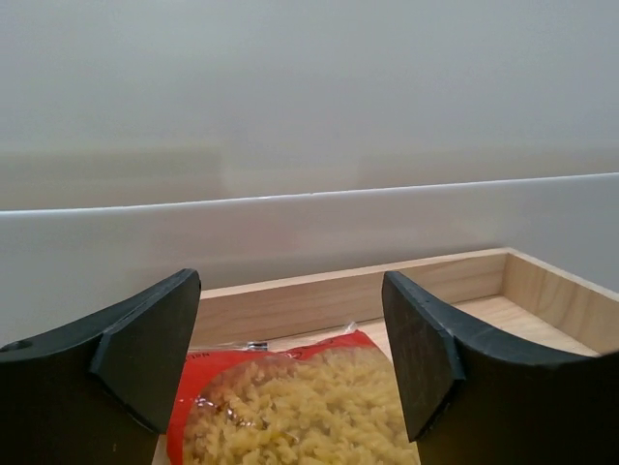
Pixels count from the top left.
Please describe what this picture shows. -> Two dark gripper jaws are positioned around a red and clear bag of spiral pasta in a light wooden tray, with a pale, glossy surface behind it.
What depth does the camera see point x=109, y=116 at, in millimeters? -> 338 mm
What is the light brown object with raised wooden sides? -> A wooden tray or box.
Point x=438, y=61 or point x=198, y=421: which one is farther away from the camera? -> point x=438, y=61
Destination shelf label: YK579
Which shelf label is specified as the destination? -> The specified destination shelf label is YK579.
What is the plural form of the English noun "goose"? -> The plural form of "goose" is "geese".
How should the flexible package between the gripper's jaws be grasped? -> Gently, without tearing the plastic.
